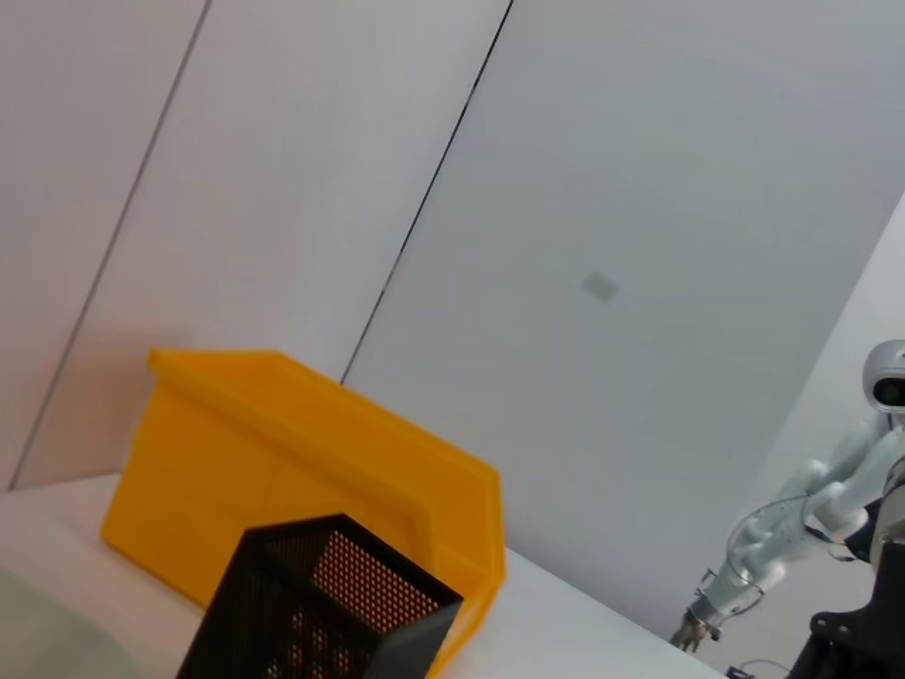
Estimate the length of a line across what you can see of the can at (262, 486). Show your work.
Actual span ≈ 23.8 cm
Edge pixels: (132, 446), (505, 562)
Apparent span = √((505 - 132)² + (562 - 446)²) = 391 px
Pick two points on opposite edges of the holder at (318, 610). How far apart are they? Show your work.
Actual span ≈ 10.2 cm
Edge pixels: (212, 596), (461, 596)
Apparent span = 461 - 212 = 249 px
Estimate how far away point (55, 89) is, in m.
0.406
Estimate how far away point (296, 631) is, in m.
0.319
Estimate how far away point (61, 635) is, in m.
0.324
